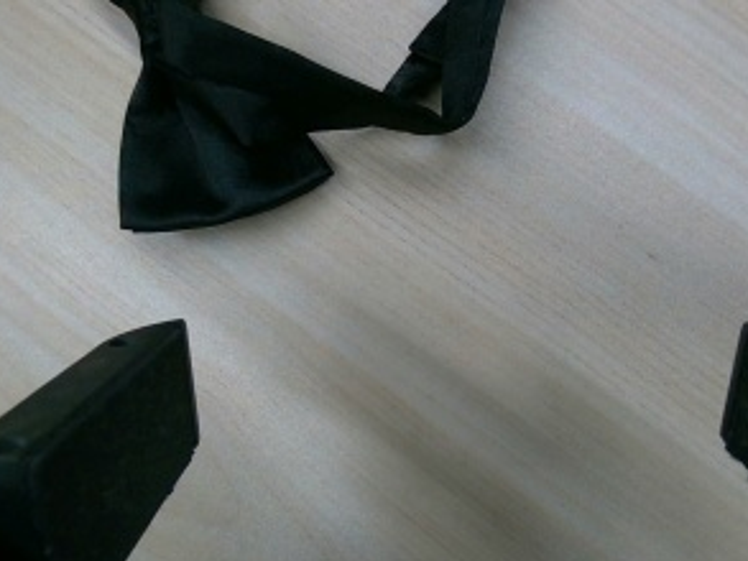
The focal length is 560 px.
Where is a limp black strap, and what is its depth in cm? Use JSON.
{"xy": [190, 156], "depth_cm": 12.6}
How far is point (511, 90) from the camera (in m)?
0.134
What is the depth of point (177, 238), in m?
0.139
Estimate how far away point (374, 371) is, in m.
0.135
